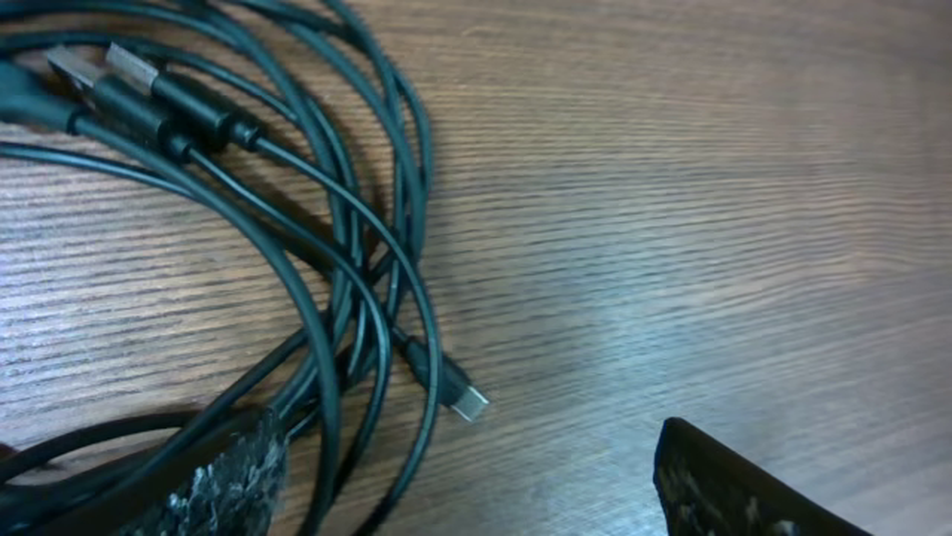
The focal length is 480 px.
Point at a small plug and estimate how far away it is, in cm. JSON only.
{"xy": [226, 124], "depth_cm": 10.6}
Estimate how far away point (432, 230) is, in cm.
13.9
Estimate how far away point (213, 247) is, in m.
0.12
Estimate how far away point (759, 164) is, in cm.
19.8
